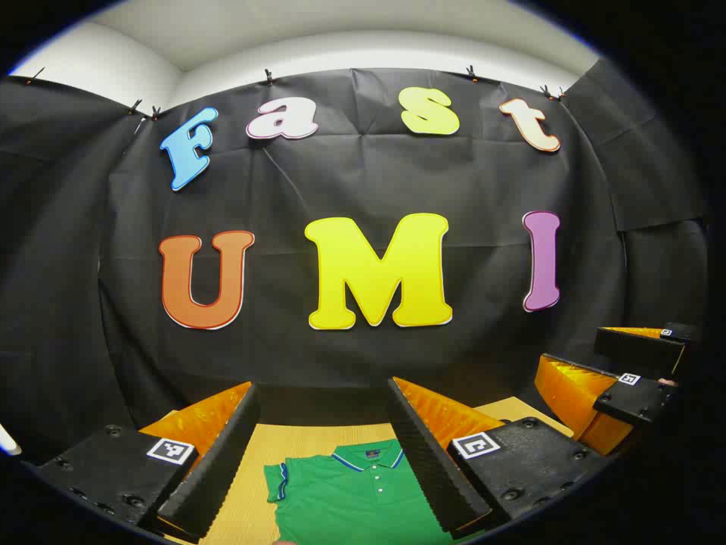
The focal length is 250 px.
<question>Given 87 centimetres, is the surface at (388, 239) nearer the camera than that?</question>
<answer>yes</answer>
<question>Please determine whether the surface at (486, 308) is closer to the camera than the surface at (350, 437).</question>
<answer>no</answer>
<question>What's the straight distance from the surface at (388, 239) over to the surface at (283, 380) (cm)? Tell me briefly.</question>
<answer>Looks like 43.2 centimetres.</answer>
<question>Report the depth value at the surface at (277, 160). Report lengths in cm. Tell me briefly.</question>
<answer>About 52.2 centimetres.</answer>
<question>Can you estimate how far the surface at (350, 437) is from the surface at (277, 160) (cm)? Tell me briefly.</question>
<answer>Close to 79.2 centimetres.</answer>
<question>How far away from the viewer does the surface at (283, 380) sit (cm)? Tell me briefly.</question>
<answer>47.7 centimetres.</answer>
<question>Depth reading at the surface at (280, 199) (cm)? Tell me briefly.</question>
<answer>Depth: 51.8 centimetres.</answer>
